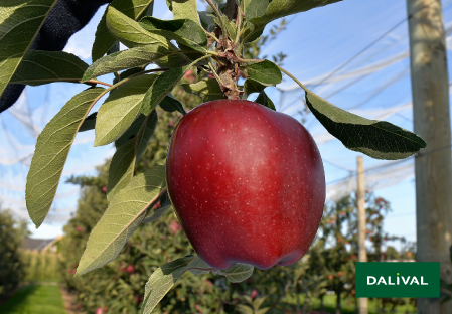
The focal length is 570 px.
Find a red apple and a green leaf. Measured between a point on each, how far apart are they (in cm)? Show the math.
Red apple: at (245, 184), depth ≈ 28.1 cm
Green leaf: at (55, 153), depth ≈ 29.7 cm
Difference across the image ≈ 9.9 cm
Depth difference = 29.7 - 28.1 = 1.6 cm
Distance = sqrt(difference across the image^2 + depth difference^2) = sqrt(9.9^2 + 1.6^2) = 10.0 cm
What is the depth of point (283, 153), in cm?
28.5
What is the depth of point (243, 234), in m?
0.284
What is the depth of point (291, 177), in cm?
28.5
